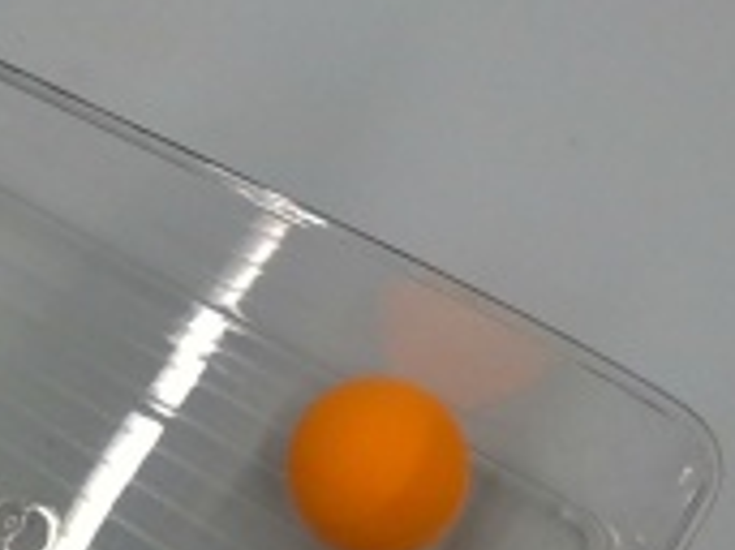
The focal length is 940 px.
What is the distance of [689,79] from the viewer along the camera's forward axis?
0.28 m

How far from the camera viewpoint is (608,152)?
272 mm

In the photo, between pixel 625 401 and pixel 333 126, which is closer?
pixel 625 401

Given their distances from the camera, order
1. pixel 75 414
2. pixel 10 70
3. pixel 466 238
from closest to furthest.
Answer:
pixel 75 414
pixel 466 238
pixel 10 70

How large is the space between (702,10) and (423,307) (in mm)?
121

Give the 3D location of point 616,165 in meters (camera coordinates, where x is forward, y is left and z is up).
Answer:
(0.270, -0.067, 0.029)

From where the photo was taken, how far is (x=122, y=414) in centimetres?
24.2

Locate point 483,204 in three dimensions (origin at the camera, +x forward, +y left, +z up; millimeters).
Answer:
(266, -31, 19)

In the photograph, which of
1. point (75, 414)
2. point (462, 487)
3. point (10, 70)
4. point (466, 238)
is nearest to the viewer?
point (462, 487)

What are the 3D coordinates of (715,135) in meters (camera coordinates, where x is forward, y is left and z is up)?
(0.273, -0.094, 0.037)

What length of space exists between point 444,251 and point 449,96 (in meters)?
0.05

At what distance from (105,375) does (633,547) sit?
14.1 centimetres

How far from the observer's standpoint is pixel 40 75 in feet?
0.95

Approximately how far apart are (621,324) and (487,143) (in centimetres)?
6.3

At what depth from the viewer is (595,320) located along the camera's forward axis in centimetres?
25.2

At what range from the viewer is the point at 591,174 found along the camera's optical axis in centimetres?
27.0

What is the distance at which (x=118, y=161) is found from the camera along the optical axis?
276mm

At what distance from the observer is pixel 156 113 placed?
0.28 metres

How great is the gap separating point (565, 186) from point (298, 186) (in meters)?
0.07

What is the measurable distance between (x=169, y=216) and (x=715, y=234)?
0.15m

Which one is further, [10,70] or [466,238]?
[10,70]

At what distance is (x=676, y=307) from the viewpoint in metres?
0.25

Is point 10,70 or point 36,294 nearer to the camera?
point 36,294
